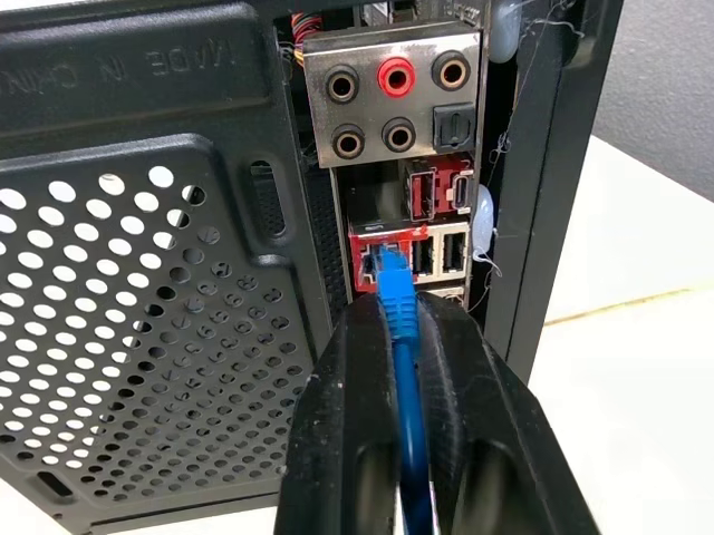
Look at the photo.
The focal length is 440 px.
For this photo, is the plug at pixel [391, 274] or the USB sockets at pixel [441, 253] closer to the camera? The plug, I think.
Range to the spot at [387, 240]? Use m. Close to 0.121 m.
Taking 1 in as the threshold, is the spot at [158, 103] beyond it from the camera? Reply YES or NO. YES
